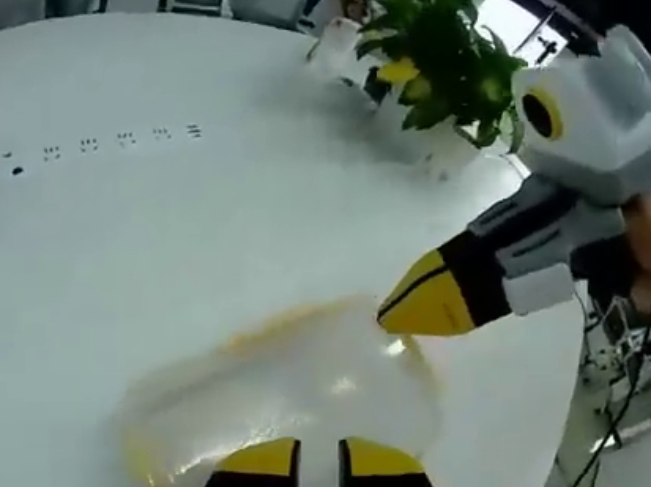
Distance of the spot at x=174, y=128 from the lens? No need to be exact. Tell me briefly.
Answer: Estimated at 347 mm.
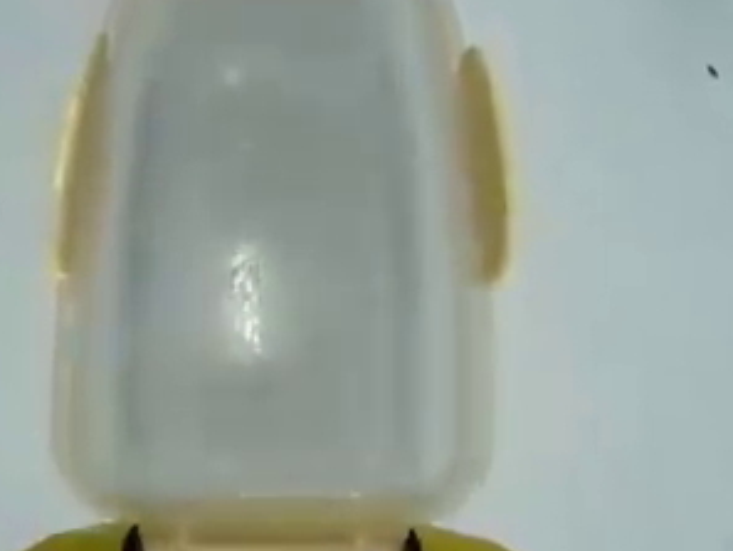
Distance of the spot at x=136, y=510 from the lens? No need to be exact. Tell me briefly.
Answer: Estimated at 158 mm.
